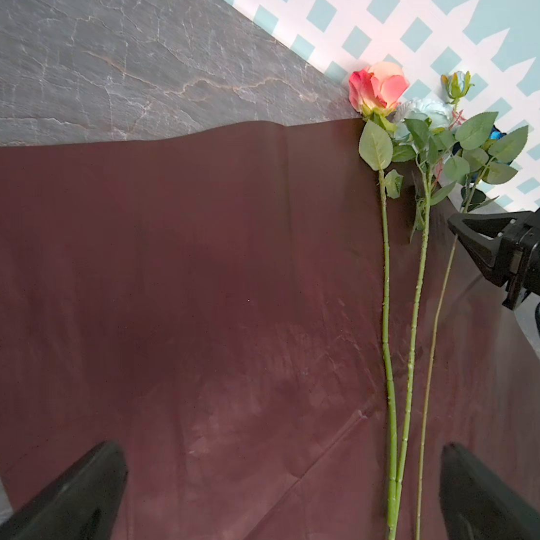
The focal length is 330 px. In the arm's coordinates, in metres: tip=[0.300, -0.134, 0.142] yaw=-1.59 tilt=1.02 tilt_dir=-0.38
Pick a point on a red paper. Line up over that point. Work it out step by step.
Red paper: at (160, 298)
Where the gripper would land: (166, 457)
Gap right in the picture ≈ -0.018 m
Gap up in the picture ≈ 0.094 m
Picture right, in the arm's axes = (cos(yaw), sin(yaw)) = (cos(-1.59), sin(-1.59)) = (-0.019, -1.000)
Picture up, in the arm's axes = (-sin(yaw), cos(yaw)) = (1.000, -0.019)
Move = gap right · picture right + gap up · picture up = -0.018 · (-0.019, -1.000) + 0.094 · (1.000, -0.019) = (0.094, 0.016) m
Target = tip + move = (0.300, -0.134) + (0.094, 0.016) = (0.394, -0.118) m
Length of the move = √(0.094² + 0.016²) = 0.095 m
Lined up already (within 0.02 m)? 0.095 ≥ 0.02, so no
